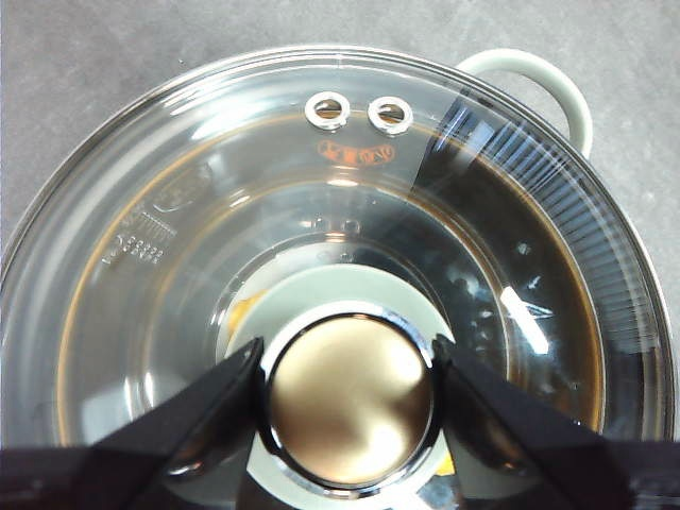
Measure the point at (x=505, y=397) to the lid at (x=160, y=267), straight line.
128 millimeters
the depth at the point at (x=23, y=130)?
319 millimeters
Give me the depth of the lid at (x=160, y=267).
174 millimeters
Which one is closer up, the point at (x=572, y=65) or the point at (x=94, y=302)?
the point at (x=94, y=302)
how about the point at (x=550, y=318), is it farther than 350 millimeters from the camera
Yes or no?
no
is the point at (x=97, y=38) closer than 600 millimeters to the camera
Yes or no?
yes
